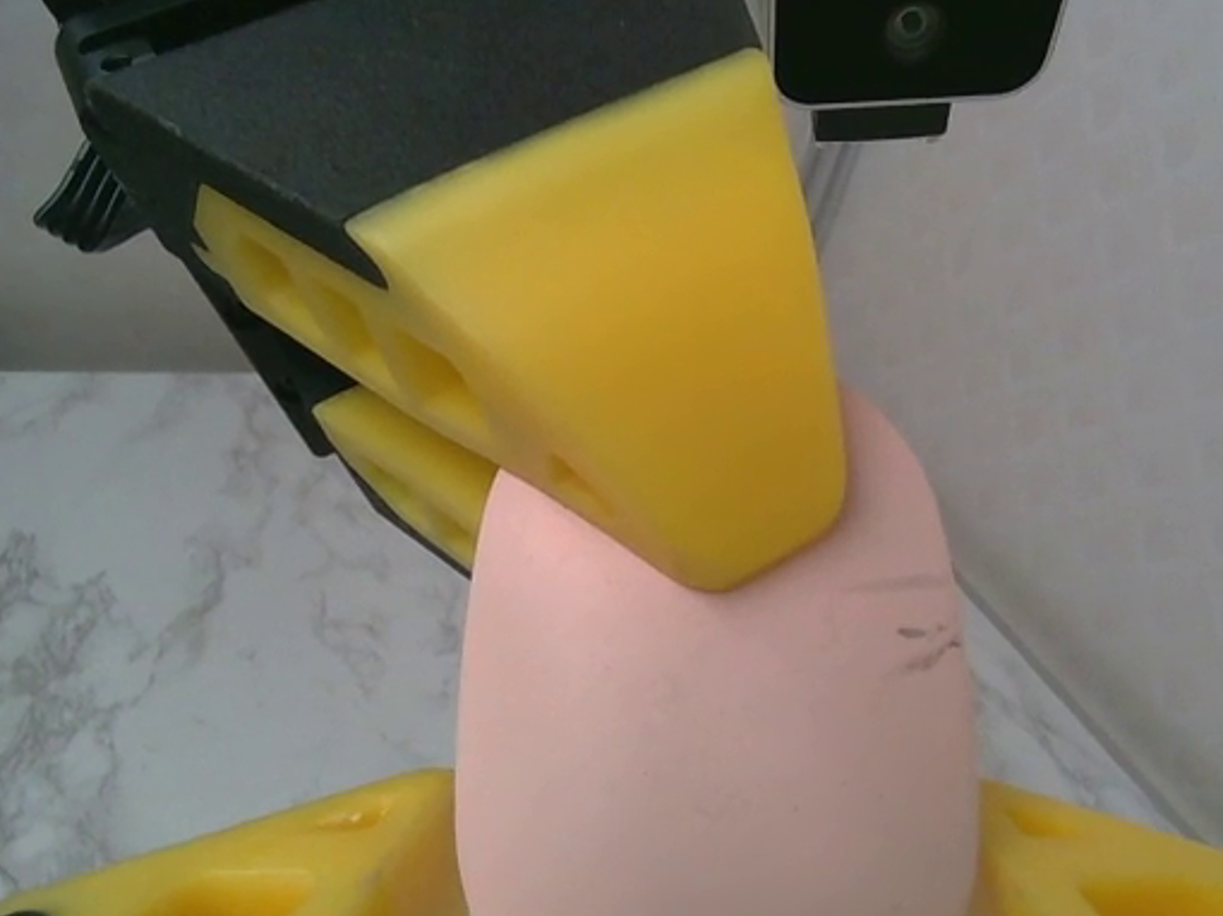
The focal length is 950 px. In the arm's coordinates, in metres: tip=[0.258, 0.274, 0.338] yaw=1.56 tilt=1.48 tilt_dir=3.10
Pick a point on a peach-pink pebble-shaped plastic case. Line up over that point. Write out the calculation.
Peach-pink pebble-shaped plastic case: at (720, 785)
Going straight down, the gripper lands at: (699, 815)
Offset right in the image ≈ -0.004 m
Offset up in the image ≈ -0.013 m, ignoring height (the point only appears above the landing spot because of the viewpoint)
Image right, in the arm's axes = (cos(yaw), sin(yaw)) = (cos(1.56), sin(1.56)) = (0.011, 1.000)
Image up, in the arm's axes = (-sin(yaw), cos(yaw)) = (-1.000, 0.011)
Move = offset right × image right + offset up × image up = -0.004 × (0.011, 1.000) + (-0.013) × (-1.000, 0.011) = (0.013, -0.004) m
New position = tip + move = (0.258, 0.274) + (0.013, -0.004) = (0.271, 0.270) m
Distance to move = √(0.013² + (-0.004)²) = 0.014 m
Already lined up (within 0.02 m)? 0.014 < 0.02, so yes
